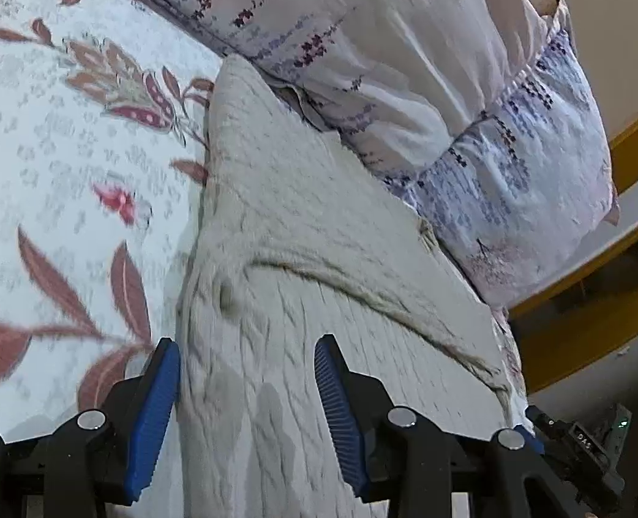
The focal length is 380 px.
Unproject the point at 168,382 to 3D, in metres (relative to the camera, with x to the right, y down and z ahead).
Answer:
(-0.043, 0.037, 0.100)

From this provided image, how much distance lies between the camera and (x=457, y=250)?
572 millimetres

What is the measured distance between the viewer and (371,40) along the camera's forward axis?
0.969 feet

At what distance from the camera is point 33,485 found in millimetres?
55

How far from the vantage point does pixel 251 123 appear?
214mm

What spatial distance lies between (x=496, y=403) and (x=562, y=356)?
5.208 ft

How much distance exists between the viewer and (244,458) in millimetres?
110

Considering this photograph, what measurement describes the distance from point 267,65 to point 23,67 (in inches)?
9.10

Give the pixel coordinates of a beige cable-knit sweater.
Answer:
[300,356]

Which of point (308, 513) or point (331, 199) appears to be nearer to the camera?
point (308, 513)

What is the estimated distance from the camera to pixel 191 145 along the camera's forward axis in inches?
7.51

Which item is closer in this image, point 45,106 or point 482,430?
point 45,106

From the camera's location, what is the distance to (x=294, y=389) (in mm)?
149

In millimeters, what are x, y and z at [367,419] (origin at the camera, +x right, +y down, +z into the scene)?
(13, 38, 85)

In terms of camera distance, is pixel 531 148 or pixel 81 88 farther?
pixel 531 148

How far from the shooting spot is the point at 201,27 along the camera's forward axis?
0.888ft

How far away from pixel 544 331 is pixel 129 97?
6.801 feet

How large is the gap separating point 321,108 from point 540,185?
1.232ft
